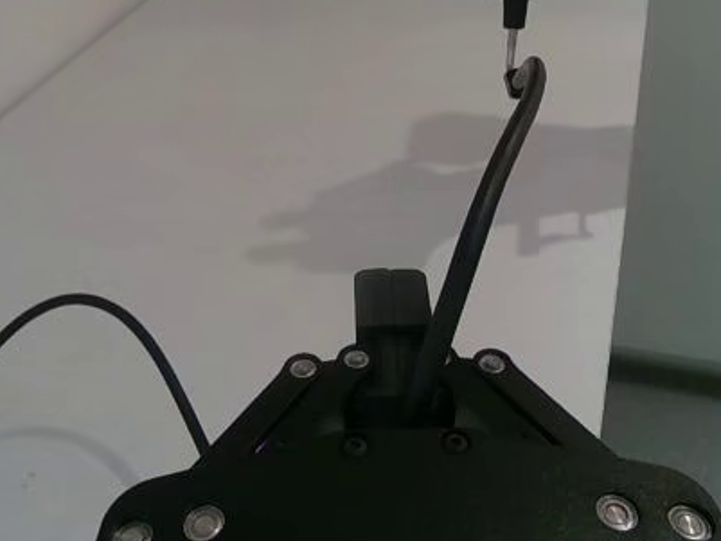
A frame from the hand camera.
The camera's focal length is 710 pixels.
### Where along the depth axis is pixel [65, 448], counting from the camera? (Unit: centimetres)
Roughly 31.4 centimetres from the viewpoint.

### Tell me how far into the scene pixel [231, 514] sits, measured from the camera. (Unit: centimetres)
I'd say 10.5 centimetres.

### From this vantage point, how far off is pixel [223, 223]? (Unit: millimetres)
437 millimetres.

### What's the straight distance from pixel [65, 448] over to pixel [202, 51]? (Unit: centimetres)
Around 44.4 centimetres.

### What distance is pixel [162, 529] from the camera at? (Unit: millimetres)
It's roughly 103 millimetres from the lens.

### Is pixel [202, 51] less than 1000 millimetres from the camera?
yes

